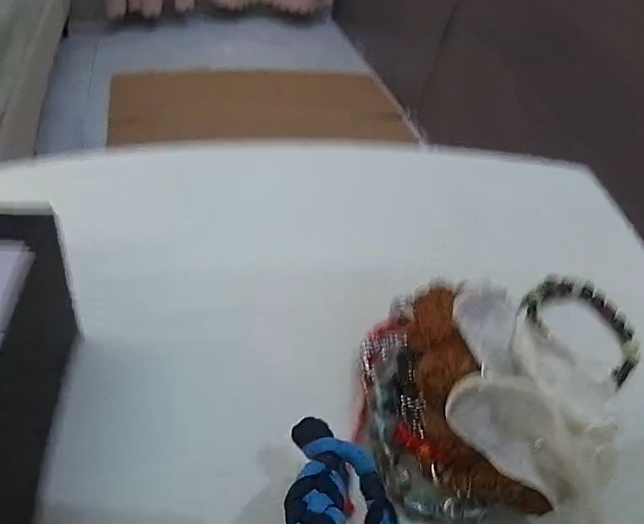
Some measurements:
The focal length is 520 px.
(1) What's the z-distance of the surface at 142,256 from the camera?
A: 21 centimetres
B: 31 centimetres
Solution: A
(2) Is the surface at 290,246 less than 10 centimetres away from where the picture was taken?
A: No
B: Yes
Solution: A
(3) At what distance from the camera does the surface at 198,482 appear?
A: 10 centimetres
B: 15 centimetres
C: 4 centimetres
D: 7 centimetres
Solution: B
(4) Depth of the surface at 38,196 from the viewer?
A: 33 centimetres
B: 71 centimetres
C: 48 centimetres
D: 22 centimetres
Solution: D
